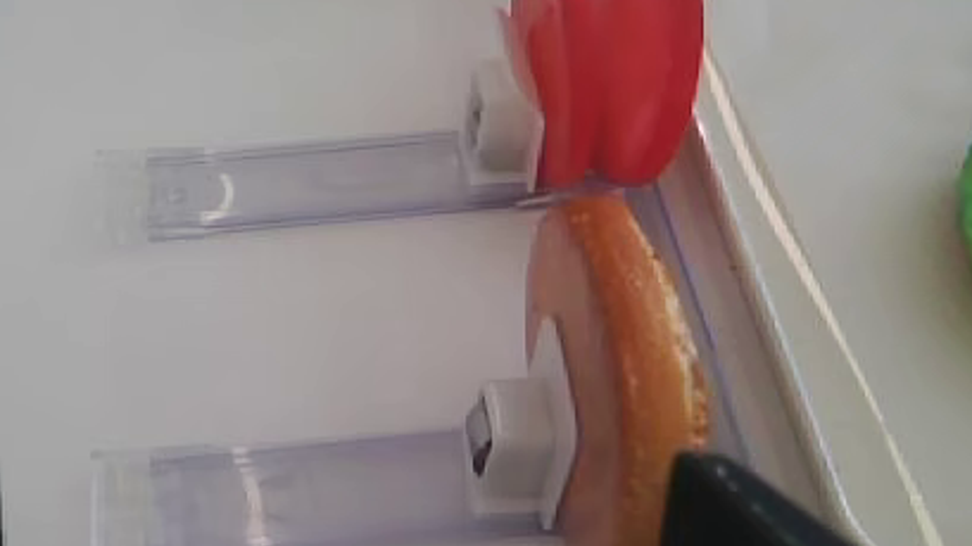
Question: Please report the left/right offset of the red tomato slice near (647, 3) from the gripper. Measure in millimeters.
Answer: 96 mm to the right or so.

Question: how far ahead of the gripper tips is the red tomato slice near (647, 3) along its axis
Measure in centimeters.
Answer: Approx. 23.6 cm.

